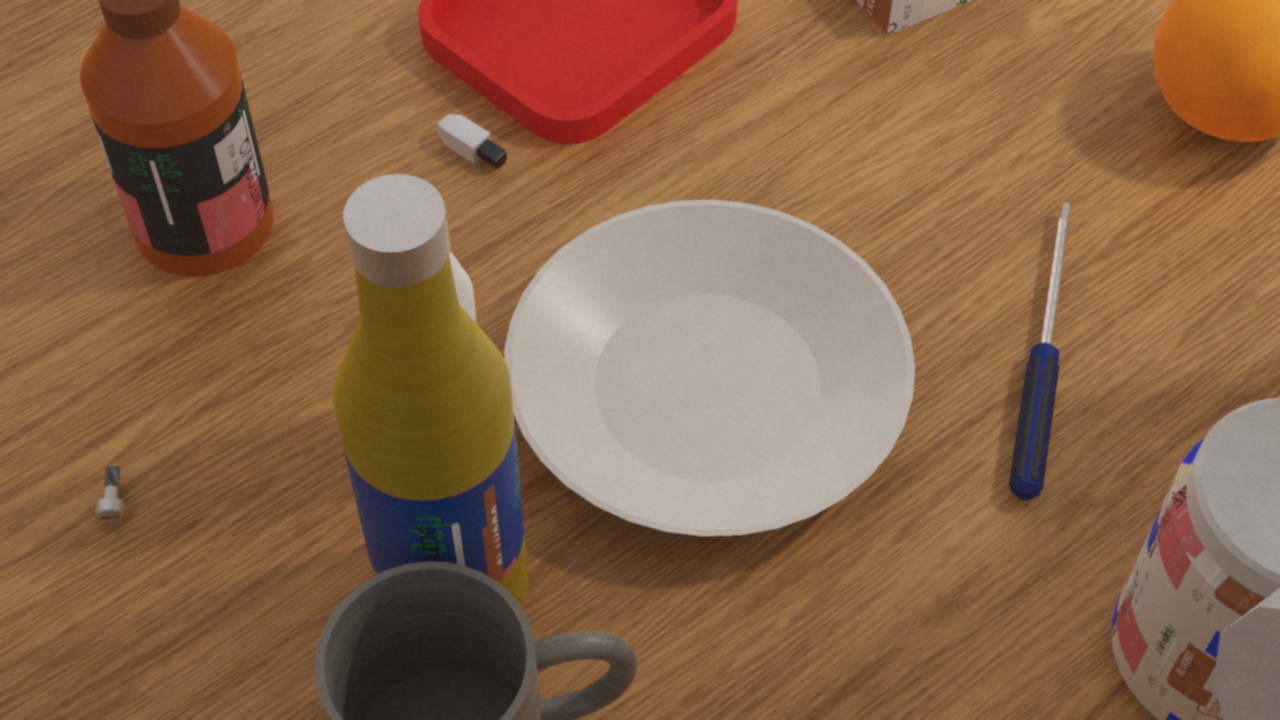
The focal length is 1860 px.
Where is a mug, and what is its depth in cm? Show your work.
Position in the image: (452, 653)
Opposite edges: (319, 641), (625, 641)
Size in the image = 625 - 319 = 306 px
True size ≈ 10.6 cm
Depth = focal length · true size / size in the image = 1860 · 10.6 / 306 = 64.4 cm
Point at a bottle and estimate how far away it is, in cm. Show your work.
Position in the image: (425, 398)
Opposite edges: (333, 402), (510, 385)
Size in the image = √((510 - 333)² + (402 - 385)²) = 178 px
True size ≈ 5.9 cm
Depth = focal length · true size / size in the image = 1860 · 5.9 / 178 = 61.7 cm
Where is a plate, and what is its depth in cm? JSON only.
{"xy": [709, 367], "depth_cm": 79.7}
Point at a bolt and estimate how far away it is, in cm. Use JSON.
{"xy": [110, 501], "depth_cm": 74.8}
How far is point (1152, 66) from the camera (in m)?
0.906
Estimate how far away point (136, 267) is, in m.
0.831
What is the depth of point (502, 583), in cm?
69.9
